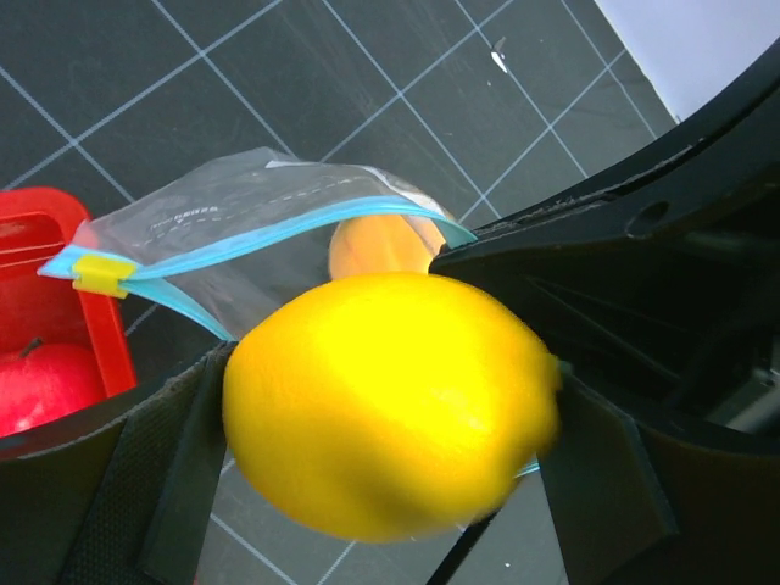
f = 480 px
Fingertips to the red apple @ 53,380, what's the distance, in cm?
18.3 centimeters
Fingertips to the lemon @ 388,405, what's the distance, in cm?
5.2 centimeters
